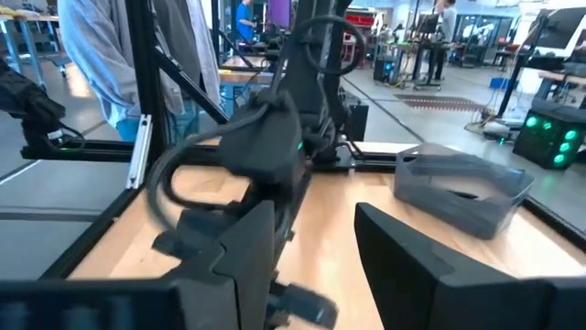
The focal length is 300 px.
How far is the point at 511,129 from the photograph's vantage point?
3.47 metres

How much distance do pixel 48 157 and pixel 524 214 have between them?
0.94 metres

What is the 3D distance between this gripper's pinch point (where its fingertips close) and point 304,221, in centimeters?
37.6

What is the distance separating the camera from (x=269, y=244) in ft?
0.28

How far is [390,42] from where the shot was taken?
5.13m

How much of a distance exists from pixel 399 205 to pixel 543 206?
0.840 ft

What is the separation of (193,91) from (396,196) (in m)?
0.44

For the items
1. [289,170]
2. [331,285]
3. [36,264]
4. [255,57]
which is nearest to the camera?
[289,170]

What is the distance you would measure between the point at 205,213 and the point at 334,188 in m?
0.38

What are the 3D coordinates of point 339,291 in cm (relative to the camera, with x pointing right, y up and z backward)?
(5.7, -15.4, -35.5)

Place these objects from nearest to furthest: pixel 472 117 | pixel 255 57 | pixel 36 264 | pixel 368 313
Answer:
pixel 368 313, pixel 36 264, pixel 255 57, pixel 472 117

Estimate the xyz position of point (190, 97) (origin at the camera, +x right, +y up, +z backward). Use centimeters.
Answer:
(-19.8, 12.7, -58.2)

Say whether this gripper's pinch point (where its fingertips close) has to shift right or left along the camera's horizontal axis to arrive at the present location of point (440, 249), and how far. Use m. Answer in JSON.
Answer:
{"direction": "right", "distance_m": 0.024}

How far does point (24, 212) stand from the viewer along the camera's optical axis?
5.773 feet

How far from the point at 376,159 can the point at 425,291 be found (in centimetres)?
64.1

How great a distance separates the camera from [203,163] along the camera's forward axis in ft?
2.07

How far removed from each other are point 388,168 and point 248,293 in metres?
0.63

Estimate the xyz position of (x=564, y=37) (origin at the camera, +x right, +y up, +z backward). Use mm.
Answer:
(2913, 1332, -3140)

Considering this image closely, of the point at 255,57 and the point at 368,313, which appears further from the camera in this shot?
the point at 255,57

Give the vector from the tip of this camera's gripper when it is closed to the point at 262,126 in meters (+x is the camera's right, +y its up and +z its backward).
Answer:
(-0.034, 0.047, -0.127)

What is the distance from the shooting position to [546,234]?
47.9cm

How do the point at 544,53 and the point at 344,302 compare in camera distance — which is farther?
the point at 544,53

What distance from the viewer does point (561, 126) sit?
106.62 inches

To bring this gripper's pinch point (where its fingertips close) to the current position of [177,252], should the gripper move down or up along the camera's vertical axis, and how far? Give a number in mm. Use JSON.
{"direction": "down", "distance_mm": 48}

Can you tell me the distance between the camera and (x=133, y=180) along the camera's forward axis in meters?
0.54

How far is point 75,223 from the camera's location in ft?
5.54

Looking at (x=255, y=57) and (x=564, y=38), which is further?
(x=564, y=38)
